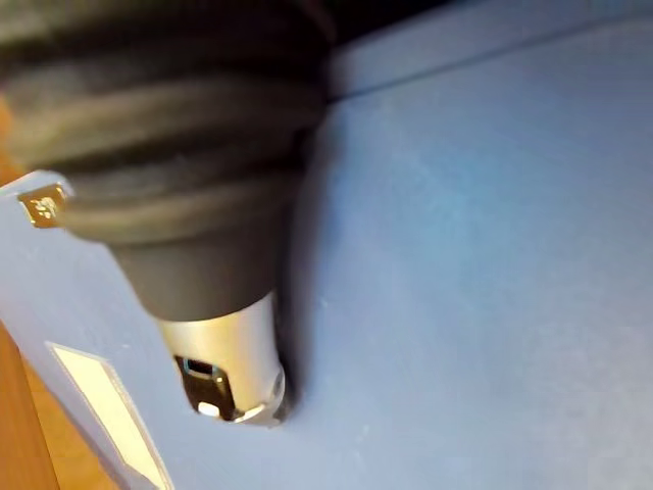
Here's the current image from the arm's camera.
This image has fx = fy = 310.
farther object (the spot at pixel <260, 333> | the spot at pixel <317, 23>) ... The spot at pixel <260, 333>
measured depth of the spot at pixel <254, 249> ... 3.8 inches
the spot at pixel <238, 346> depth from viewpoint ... 4.4 inches
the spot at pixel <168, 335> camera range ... 4.3 inches
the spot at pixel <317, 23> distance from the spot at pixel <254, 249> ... 2.6 inches
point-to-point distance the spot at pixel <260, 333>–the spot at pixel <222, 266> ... 1.3 inches
